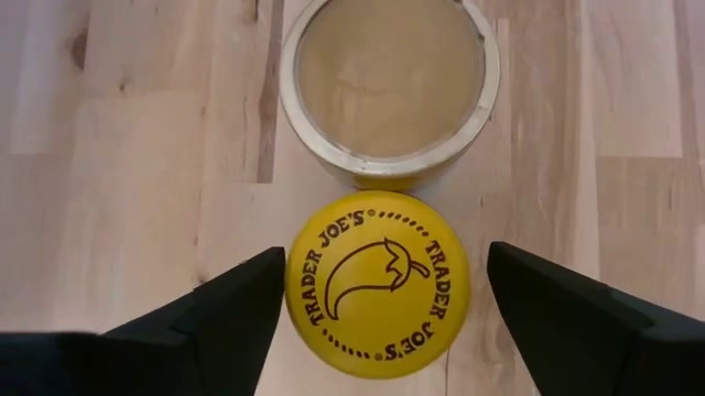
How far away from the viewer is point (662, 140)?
0.626 feet

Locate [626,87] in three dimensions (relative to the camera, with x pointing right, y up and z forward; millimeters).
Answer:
(150, 63, 196)

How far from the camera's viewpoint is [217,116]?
21.7cm

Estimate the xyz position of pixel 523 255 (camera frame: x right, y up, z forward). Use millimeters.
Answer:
(44, -14, 94)

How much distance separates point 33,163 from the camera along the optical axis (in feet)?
0.740

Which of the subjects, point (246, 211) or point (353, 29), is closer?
point (353, 29)

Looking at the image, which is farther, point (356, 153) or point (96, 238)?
point (96, 238)

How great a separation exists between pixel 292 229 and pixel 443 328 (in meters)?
0.131

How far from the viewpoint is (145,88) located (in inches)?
8.83

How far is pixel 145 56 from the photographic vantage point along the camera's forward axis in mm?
227

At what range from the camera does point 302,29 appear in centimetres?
9.7

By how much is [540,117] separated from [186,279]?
223 millimetres

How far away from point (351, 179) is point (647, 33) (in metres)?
0.211

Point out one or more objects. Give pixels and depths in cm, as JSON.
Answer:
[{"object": "tan jar", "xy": [387, 86], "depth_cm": 9.5}, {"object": "yellow jar", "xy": [377, 284], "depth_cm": 8.9}]

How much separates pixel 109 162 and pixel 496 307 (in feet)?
0.802

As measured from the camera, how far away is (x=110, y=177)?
219 millimetres

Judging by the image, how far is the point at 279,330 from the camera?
19.9 centimetres

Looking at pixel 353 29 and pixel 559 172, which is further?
pixel 559 172
